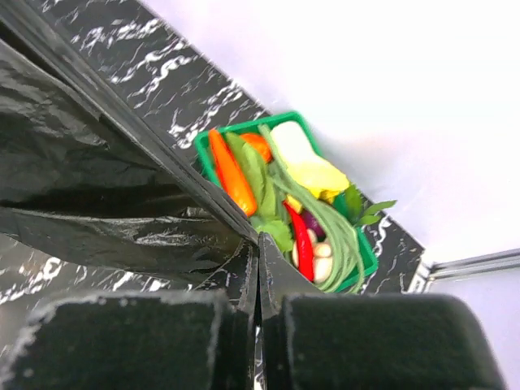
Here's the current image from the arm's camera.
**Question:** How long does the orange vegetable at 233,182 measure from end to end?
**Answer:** 17.5 centimeters

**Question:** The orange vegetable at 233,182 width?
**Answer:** 4.1 centimeters

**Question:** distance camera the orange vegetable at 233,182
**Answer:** 57.1 centimeters

